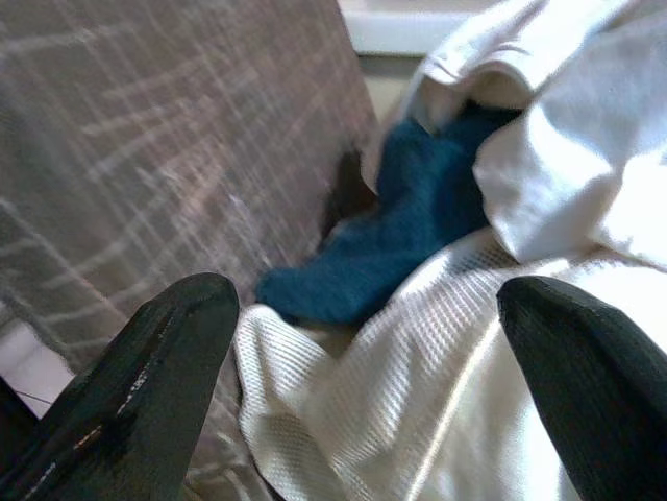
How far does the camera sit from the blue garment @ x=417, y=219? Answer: Approx. 21.9 cm.
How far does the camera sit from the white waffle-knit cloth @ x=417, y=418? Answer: Approx. 13.6 cm.
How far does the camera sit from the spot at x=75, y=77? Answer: Approx. 16.5 cm.
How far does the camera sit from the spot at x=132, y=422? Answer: Approx. 6.0 cm.
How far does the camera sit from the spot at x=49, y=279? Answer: Approx. 15.8 cm.
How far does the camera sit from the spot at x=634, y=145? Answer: Approx. 14.9 cm.
